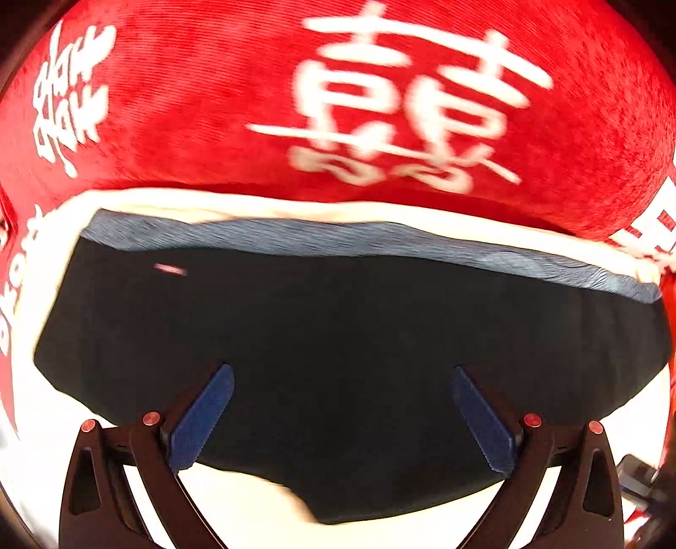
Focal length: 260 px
The point at x=302, y=398 appears at a camera distance of 14.9cm.
The blue-grey folded garment at x=296, y=237 appears at a camera distance of 18.5cm.
The cream sheet at x=237, y=498 appears at a camera distance of 11.7cm.
The point at x=210, y=207 appears at a camera distance of 17.8cm.
The point at x=314, y=232 appears at a camera distance of 18.5cm.
